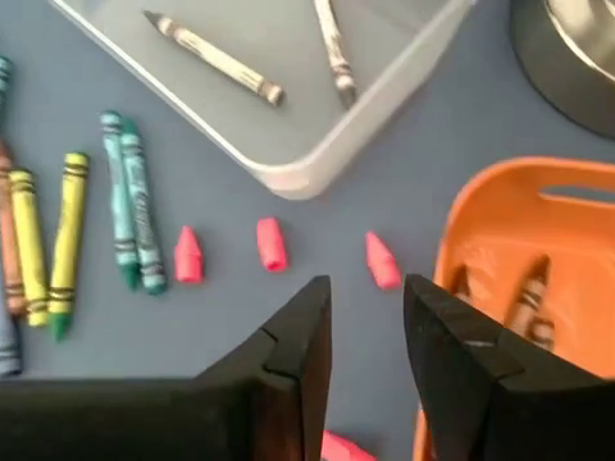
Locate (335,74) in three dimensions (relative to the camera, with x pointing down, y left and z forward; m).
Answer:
(-0.077, -0.014, 0.205)

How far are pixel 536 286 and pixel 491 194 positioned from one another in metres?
0.054

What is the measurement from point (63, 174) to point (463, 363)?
0.215 metres

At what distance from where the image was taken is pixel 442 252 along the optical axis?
14.9 centimetres

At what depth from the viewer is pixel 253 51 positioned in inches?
8.63

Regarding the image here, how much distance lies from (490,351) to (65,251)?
7.74 inches

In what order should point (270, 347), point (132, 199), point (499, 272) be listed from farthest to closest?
point (132, 199), point (499, 272), point (270, 347)

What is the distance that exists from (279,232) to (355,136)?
5.7cm

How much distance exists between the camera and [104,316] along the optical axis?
0.649 ft

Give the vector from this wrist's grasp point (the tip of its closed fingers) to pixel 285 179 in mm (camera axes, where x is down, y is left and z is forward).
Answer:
(-35, 24, 35)

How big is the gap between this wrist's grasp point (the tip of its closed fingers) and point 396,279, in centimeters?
7.5

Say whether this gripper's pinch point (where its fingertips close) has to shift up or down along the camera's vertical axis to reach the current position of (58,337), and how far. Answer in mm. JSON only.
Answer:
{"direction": "down", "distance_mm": 31}

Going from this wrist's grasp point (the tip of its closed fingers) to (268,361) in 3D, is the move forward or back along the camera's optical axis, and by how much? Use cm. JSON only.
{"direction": "back", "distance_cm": 4.5}

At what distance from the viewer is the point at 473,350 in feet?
0.218

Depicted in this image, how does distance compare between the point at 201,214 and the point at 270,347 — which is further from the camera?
the point at 201,214

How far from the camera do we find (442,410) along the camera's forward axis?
78 millimetres

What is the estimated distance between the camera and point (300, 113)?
0.209 m

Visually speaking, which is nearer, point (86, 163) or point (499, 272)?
point (499, 272)

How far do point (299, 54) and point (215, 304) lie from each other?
132 millimetres

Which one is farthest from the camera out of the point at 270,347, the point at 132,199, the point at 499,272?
the point at 132,199

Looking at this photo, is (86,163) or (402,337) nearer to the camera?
(402,337)

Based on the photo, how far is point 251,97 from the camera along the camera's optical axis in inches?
8.41

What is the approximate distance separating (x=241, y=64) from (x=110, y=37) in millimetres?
76

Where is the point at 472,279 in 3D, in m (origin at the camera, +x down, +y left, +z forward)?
(0.022, -0.072, 0.180)

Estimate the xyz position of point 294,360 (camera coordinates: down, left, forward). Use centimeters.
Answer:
(2.0, 0.2, 6.4)

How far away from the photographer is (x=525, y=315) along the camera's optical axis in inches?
6.68

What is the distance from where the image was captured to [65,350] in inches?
7.73
